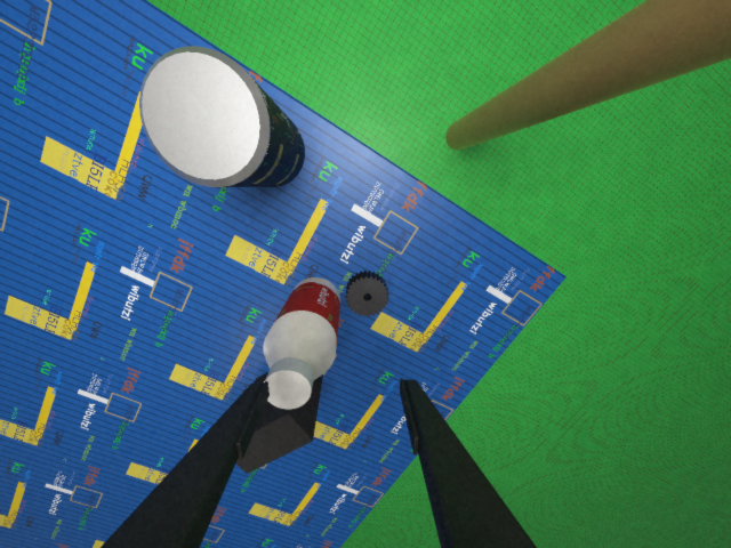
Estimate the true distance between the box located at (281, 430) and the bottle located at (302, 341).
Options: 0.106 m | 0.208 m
0.106 m
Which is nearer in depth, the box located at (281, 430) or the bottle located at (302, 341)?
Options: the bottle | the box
the bottle
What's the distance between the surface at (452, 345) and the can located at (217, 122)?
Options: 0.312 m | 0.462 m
0.312 m
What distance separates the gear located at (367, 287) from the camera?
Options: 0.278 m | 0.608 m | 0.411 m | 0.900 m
0.278 m
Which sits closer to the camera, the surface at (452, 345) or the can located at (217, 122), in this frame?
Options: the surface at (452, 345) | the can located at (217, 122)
the can located at (217, 122)
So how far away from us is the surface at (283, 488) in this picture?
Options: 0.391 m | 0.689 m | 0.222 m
0.391 m
